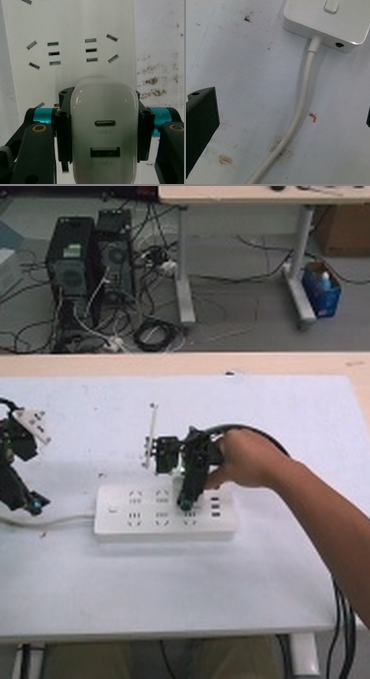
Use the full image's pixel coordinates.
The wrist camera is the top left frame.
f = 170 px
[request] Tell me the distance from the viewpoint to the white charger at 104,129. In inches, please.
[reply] 3.1 in
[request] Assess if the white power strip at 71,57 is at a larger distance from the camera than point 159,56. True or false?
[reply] False
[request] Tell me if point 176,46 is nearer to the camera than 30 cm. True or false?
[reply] True
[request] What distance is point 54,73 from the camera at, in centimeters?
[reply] 11.1 cm
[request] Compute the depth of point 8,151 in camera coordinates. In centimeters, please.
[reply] 6.5 cm
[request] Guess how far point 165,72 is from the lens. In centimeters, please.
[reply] 14.6 cm
